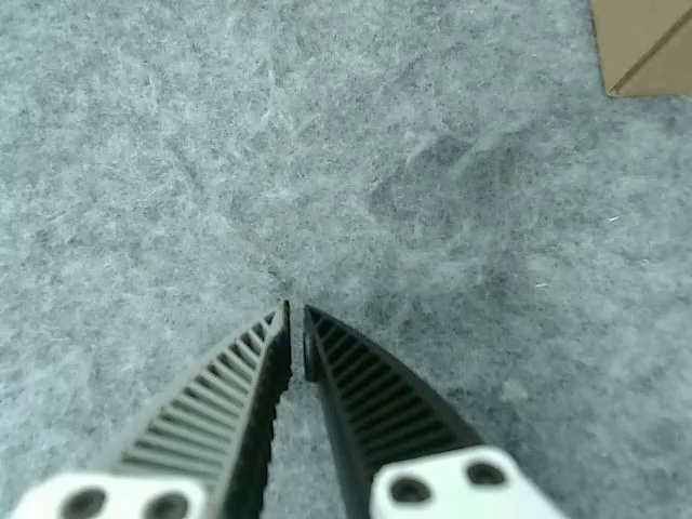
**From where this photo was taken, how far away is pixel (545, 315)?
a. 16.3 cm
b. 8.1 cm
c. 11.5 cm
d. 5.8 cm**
a

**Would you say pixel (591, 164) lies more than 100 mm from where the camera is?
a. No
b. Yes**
b

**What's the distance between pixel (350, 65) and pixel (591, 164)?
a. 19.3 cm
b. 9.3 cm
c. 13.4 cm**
b

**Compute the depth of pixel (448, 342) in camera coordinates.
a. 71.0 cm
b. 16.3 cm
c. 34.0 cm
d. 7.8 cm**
b

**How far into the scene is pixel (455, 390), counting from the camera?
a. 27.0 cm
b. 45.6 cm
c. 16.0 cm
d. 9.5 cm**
c

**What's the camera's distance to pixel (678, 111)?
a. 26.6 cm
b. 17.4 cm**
b

